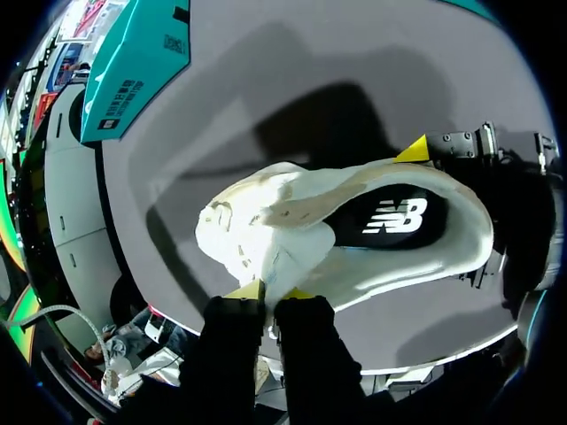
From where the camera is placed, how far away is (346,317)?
0.224m

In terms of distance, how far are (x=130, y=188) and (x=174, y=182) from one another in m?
0.240

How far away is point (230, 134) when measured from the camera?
8.83 inches

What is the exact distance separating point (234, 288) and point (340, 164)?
255 millimetres

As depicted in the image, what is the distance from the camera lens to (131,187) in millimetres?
389

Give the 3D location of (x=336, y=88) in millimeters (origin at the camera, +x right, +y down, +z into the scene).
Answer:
(61, -130, 159)

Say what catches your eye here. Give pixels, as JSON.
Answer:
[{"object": "tongue", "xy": [267, 251]}]

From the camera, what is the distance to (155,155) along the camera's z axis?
0.307 meters

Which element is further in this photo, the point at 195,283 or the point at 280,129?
the point at 195,283

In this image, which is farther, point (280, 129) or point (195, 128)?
point (195, 128)

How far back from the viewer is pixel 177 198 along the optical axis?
0.302 meters

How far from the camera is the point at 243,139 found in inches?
8.62

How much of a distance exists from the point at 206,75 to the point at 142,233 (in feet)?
1.388

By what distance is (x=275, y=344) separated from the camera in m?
0.305

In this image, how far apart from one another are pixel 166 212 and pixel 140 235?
199mm

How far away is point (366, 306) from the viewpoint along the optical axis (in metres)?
0.207

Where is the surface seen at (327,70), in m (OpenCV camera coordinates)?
(0.054, -0.154, 0.155)

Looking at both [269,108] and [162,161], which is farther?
[162,161]
